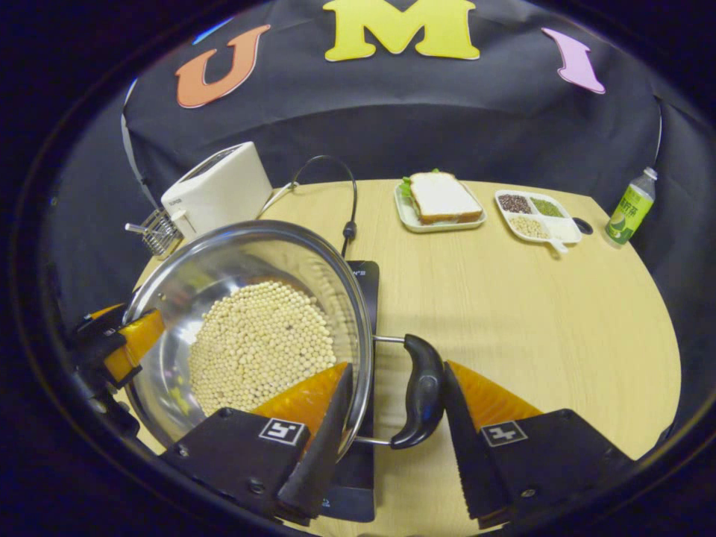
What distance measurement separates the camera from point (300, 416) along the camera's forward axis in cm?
8.5

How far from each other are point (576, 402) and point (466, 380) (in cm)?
22.9

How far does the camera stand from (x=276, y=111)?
1.443ft

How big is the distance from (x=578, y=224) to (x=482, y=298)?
1.103ft

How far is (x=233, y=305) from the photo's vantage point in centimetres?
24.1

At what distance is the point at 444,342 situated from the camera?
9.86 inches

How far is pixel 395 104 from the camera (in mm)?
432

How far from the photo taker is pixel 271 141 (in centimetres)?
50.8

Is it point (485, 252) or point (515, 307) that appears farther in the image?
point (485, 252)

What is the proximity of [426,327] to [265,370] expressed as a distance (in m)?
0.19

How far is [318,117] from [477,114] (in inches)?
14.98

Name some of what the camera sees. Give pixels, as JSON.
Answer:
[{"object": "induction cooktop", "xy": [357, 455]}]

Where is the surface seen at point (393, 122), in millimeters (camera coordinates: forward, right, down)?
(473, 68, -396)

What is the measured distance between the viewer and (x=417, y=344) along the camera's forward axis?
0.14m

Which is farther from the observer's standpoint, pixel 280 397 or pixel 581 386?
pixel 581 386

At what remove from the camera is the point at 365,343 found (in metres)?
0.14

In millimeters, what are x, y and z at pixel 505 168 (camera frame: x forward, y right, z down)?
(519, 392, -323)

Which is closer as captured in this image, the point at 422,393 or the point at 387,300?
the point at 422,393
